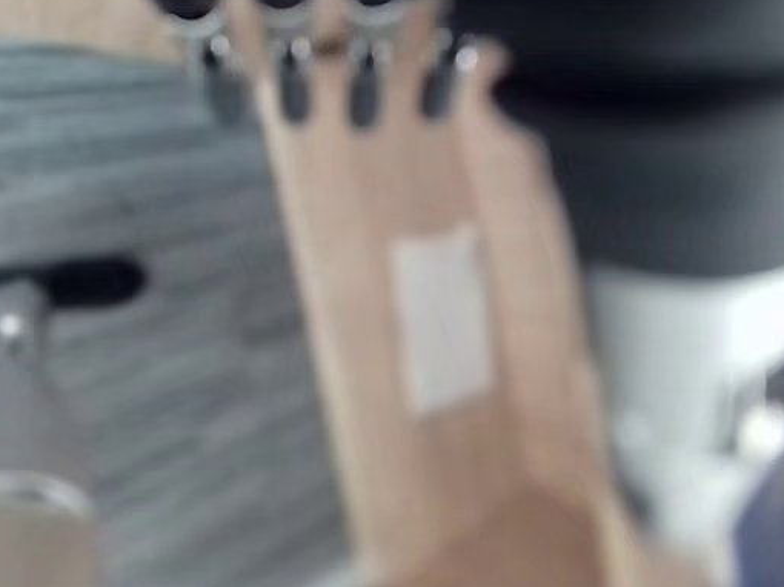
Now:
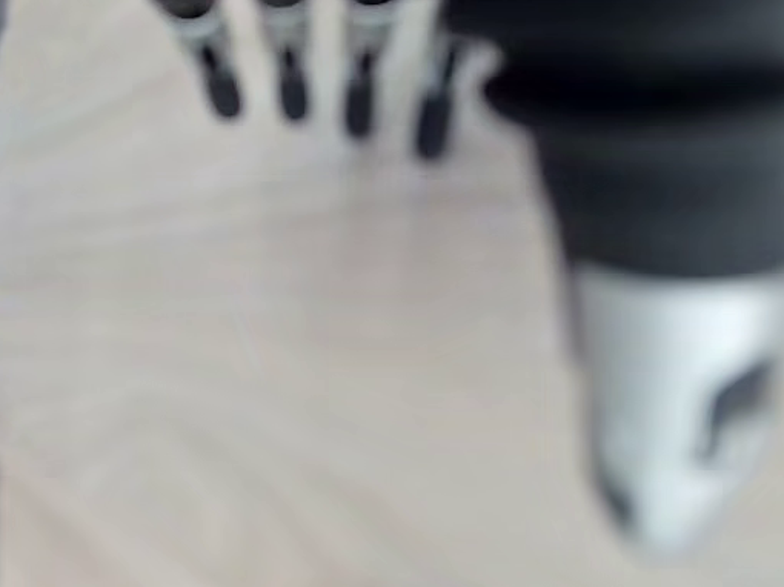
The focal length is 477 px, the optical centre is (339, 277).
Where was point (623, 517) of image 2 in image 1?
on the gripper
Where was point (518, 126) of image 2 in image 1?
on the gripper
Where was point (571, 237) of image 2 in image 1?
on the gripper
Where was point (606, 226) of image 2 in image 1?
on the gripper
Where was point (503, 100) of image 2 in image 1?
on the gripper
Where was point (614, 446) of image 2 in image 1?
on the gripper
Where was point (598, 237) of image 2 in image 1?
on the gripper
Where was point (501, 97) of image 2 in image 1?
on the gripper
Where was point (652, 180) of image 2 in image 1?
on the gripper
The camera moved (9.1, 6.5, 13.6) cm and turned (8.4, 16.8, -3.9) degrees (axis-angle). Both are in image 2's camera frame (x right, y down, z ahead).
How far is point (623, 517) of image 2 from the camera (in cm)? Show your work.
In image 1: it moves with the camera, so can't triangulate
Depth by eye ≈ 9.5 cm
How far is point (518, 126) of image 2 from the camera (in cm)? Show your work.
In image 1: it moves with the camera, so can't triangulate
Depth by eye ≈ 6.7 cm
